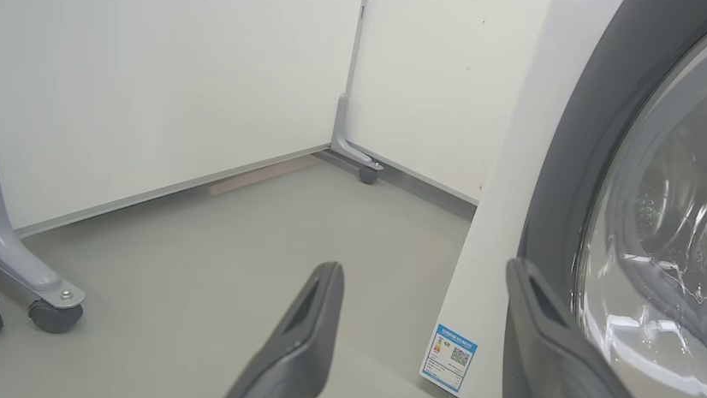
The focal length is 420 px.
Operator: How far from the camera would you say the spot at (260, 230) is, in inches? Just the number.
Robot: 38.0
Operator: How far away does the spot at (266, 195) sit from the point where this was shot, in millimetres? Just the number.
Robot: 1101
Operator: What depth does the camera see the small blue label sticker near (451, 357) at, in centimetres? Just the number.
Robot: 58.9
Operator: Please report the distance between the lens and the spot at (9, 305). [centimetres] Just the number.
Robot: 68.8
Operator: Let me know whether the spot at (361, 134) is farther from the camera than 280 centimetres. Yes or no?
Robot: No
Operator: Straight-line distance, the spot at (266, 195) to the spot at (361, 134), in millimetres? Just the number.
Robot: 356
